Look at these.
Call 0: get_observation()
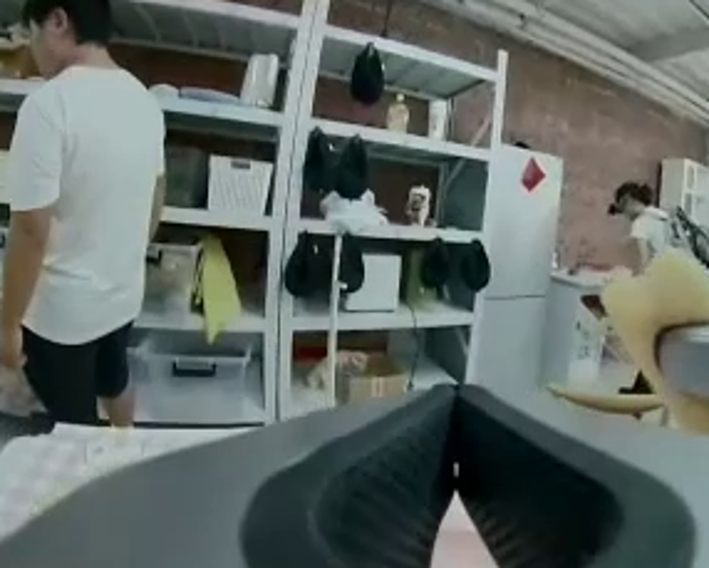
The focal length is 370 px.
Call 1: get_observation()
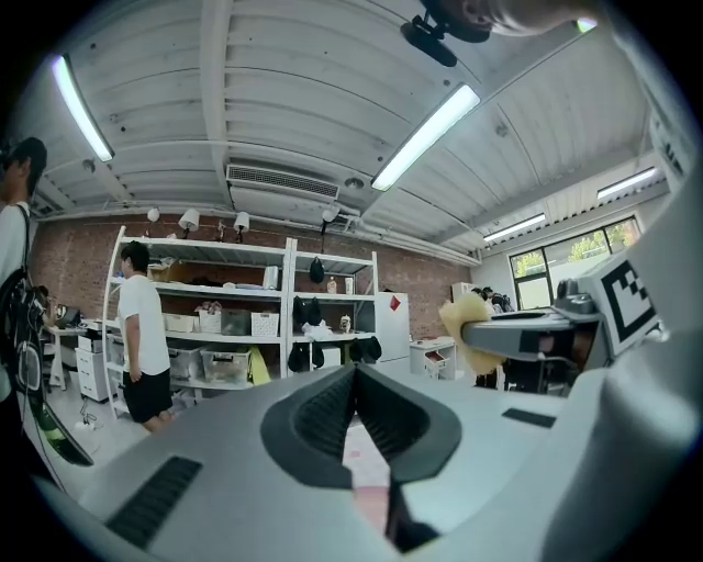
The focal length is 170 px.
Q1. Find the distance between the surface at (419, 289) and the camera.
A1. 3.1m

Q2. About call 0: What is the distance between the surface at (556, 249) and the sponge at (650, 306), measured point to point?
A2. 2.9m

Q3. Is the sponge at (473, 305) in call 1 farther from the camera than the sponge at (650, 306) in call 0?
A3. yes

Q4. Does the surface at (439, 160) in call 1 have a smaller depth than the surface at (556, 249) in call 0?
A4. yes

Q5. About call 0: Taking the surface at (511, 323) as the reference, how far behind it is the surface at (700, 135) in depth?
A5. 0.9m

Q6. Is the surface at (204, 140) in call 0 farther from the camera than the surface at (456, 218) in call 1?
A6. no

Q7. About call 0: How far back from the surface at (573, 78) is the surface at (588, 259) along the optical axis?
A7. 0.4m

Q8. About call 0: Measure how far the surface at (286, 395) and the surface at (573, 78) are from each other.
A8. 3.0m

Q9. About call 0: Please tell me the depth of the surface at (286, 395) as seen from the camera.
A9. 1.7m

